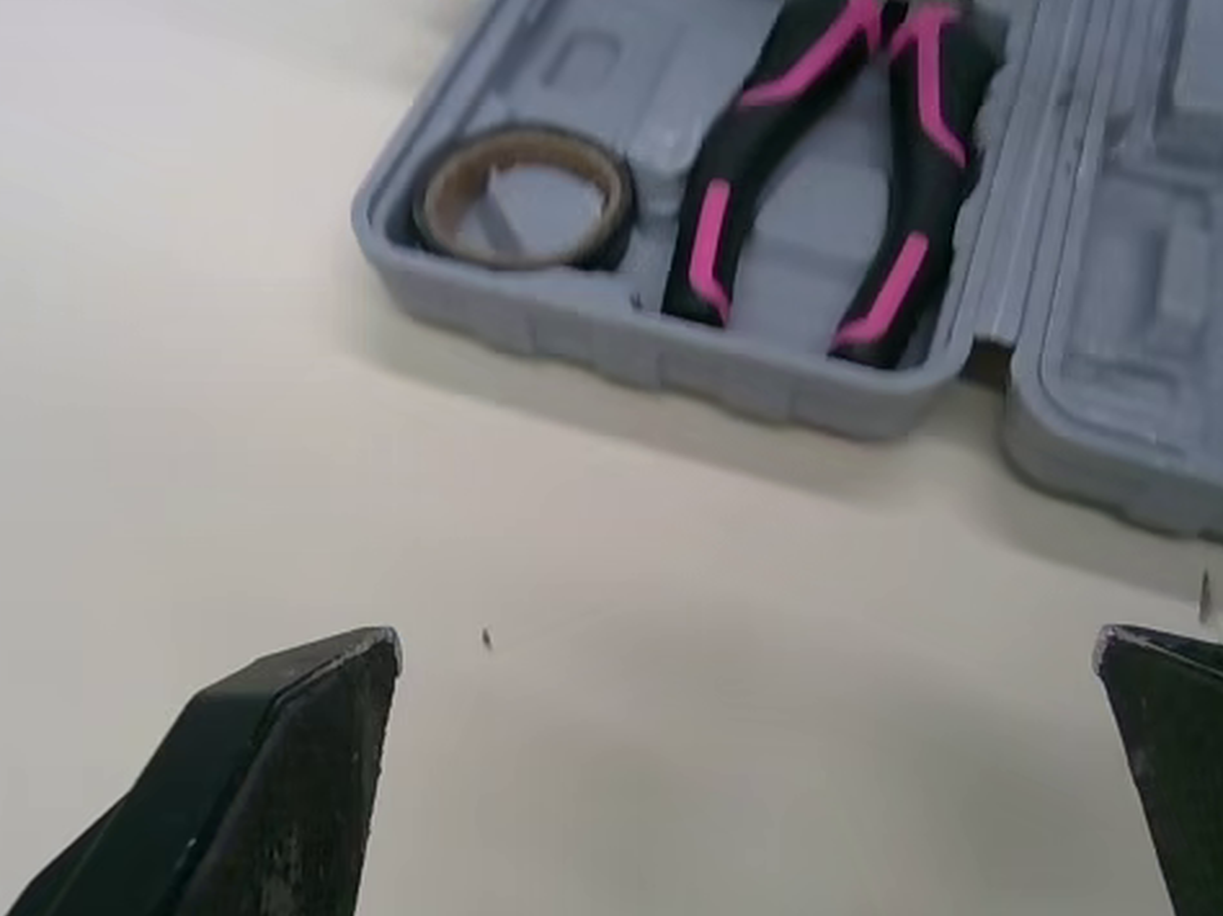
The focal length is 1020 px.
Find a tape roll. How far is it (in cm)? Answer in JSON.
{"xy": [450, 187], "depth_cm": 20.7}
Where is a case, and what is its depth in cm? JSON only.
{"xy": [1180, 243], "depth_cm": 20.2}
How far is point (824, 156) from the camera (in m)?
0.22
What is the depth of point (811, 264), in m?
0.21
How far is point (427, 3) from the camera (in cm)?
25.1
